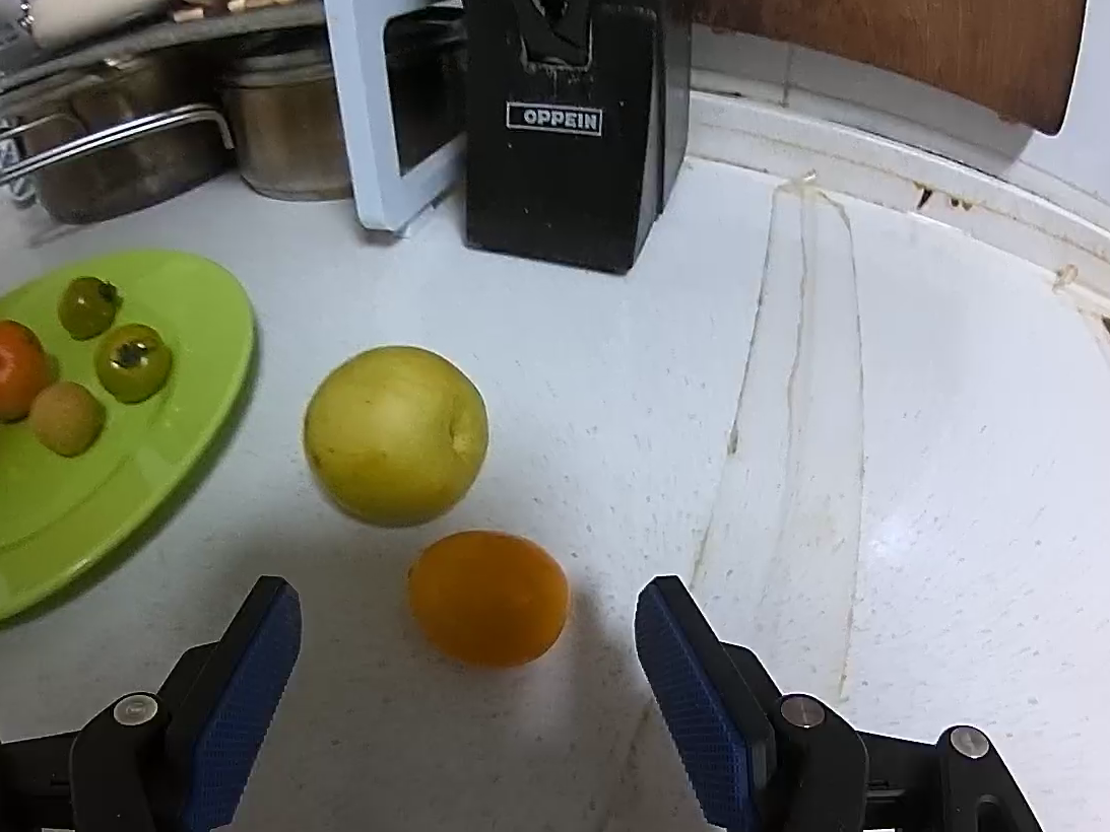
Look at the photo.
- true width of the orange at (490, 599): 4cm
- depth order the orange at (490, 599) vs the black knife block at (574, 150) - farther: the black knife block
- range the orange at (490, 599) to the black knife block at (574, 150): 19cm
